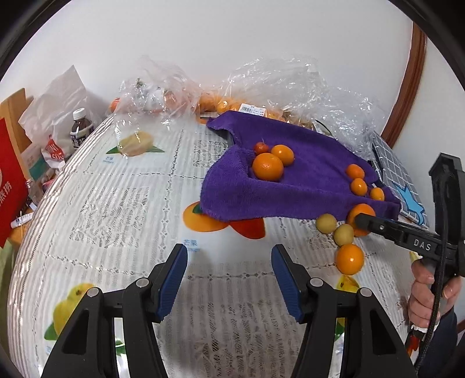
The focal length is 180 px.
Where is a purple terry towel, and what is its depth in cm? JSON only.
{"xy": [309, 196], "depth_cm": 18.4}
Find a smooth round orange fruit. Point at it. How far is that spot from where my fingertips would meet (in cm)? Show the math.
Where the fingertips would meet: pixel (229, 248), depth ~ 13.1 cm
Smooth round orange fruit: pixel (267, 167), depth ~ 21.1 cm
Forward = object depth - fingertip depth = 21.1 - 13.1 = 8.0 cm
Right of the fingertips ~ 4.5 cm
Down from the fingertips ~ -7.6 cm
Total distance = sqrt(forward**2 + right**2 + down**2) = sqrt(8.0**2 + 4.5**2 + (-7.6)**2) = 11.9 cm
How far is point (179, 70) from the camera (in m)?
0.266
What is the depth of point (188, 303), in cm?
11.5
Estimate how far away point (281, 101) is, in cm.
39.2
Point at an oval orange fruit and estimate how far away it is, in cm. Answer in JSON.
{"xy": [281, 151], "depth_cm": 24.8}
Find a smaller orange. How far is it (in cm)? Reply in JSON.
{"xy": [359, 188], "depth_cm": 25.0}
